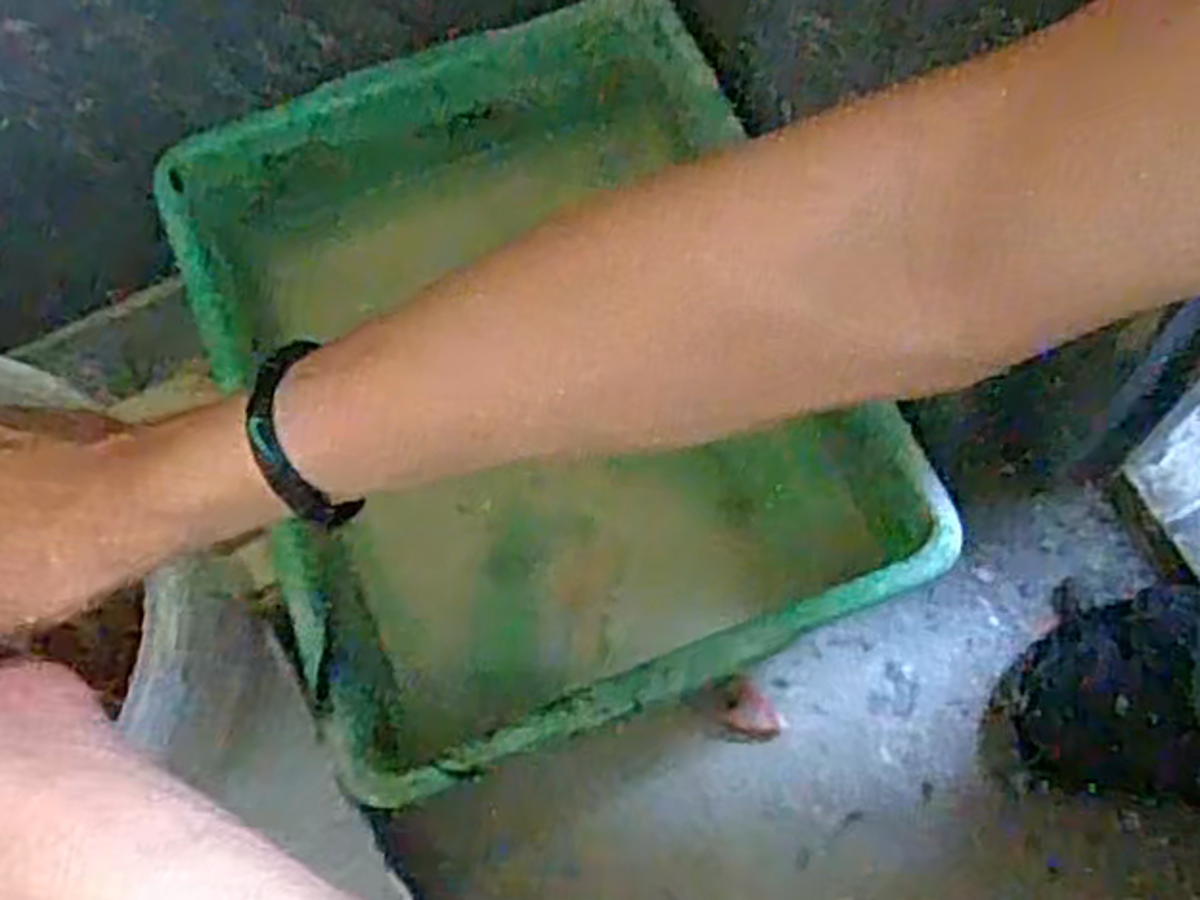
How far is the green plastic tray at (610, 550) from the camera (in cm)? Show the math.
Opposite edges: (418, 50), (674, 701)
Physical span ~ 39.2 cm
Span in the image = sqrt((674 - 418)**2 + (701 - 50)**2) = 700 px
Focal length ~ 1240 px
Distance = focal length * physical span / span in the image = 1240 * 39.2 / 700 = 69.4 cm
